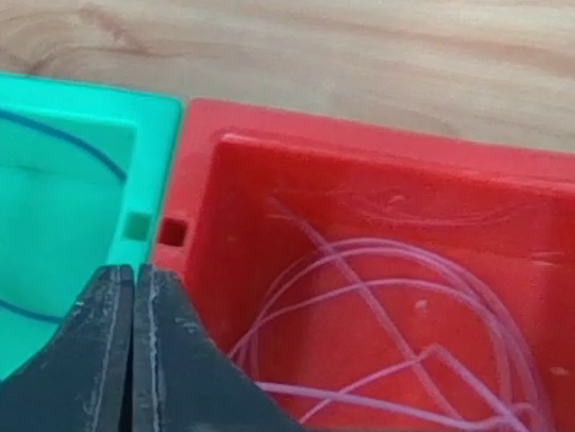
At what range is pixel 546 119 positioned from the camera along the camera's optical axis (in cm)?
30.4

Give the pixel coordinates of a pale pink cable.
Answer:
(384,309)

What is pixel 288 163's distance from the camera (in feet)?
0.775

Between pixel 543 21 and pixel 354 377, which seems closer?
pixel 354 377

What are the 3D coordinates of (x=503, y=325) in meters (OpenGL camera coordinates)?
(0.061, -0.032, -0.287)

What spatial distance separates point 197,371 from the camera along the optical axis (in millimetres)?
99

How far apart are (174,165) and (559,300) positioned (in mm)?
125

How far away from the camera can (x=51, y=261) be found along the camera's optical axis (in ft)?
1.014

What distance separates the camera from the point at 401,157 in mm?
224

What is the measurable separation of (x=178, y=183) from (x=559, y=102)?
0.447 ft

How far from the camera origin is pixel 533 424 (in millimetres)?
277

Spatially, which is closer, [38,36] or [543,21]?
[543,21]

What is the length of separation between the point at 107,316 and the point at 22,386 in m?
0.025

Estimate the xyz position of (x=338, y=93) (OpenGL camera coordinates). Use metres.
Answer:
(0.015, 0.041, -0.314)

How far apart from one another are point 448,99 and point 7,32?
15.9 cm

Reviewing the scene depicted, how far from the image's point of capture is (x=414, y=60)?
31.4 centimetres

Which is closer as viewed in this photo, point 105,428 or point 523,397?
point 105,428

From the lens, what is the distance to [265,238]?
11.02 inches
